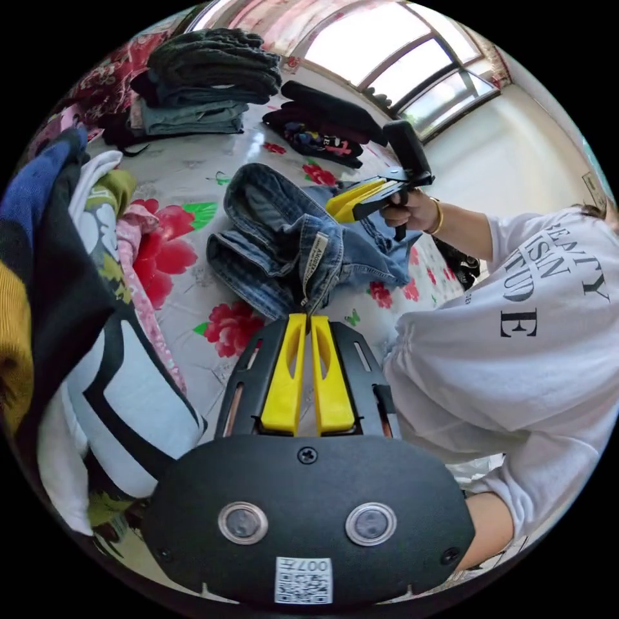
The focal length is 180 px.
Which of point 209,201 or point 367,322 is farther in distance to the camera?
point 367,322

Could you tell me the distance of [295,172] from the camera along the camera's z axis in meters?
0.392

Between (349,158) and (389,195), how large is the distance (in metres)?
0.597

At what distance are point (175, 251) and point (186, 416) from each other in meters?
0.209

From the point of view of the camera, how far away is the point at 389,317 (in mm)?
383

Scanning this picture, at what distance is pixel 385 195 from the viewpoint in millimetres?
190

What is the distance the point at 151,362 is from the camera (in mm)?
89

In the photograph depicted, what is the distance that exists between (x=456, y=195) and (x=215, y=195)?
7.852ft

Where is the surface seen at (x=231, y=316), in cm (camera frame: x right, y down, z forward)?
(-10.1, 0.1, 21.6)

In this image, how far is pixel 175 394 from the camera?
0.318ft

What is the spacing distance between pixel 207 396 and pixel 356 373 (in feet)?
0.576

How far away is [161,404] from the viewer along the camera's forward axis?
0.078 meters

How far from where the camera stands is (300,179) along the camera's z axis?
0.389 meters

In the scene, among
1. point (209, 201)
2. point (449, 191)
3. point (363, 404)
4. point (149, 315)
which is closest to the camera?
point (363, 404)

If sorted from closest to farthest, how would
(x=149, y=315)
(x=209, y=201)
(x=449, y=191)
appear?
(x=149, y=315) → (x=209, y=201) → (x=449, y=191)

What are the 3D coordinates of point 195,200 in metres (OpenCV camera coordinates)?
(-0.191, -0.189, 0.227)

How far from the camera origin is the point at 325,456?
0.045 meters

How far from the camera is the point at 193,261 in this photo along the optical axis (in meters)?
0.207

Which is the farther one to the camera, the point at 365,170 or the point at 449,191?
the point at 449,191

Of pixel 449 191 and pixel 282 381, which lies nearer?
pixel 282 381

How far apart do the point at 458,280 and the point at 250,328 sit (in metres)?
1.328

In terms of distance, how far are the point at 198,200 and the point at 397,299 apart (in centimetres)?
47.1

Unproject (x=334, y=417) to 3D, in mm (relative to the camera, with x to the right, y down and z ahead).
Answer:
(9, 39, 63)
